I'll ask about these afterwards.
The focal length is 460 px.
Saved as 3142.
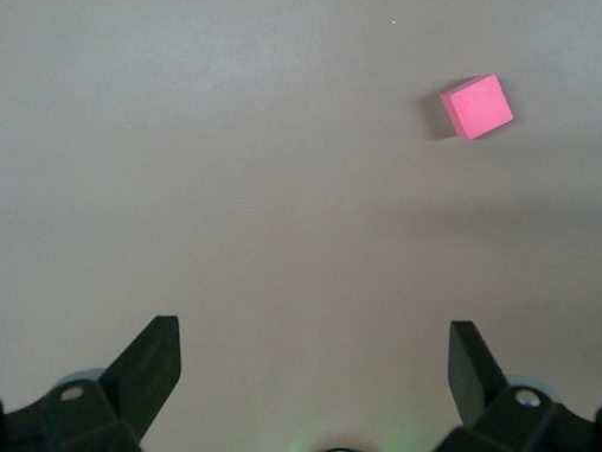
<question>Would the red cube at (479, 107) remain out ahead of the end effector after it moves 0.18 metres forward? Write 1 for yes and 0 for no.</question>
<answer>1</answer>
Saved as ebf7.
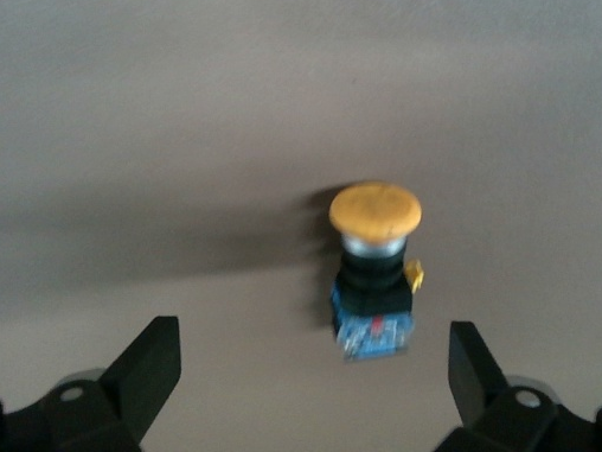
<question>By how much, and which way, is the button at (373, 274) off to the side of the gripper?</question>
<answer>0.023 metres to the right, more or less.</answer>
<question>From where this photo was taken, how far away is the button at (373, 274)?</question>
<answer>0.201 metres.</answer>
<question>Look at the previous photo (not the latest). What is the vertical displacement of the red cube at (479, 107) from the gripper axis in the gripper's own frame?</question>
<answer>Move 0.106 metres up.</answer>
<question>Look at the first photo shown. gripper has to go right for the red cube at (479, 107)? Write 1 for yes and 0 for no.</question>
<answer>1</answer>
